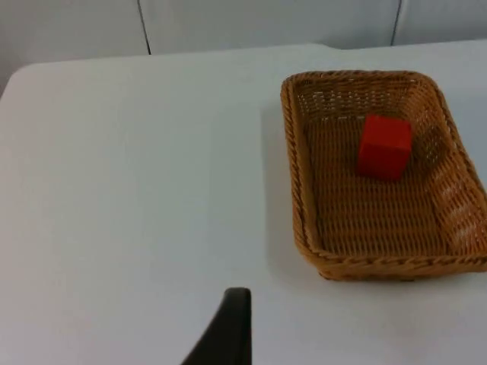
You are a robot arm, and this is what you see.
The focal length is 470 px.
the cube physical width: 5 cm.
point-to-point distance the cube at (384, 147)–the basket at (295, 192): 12 cm.
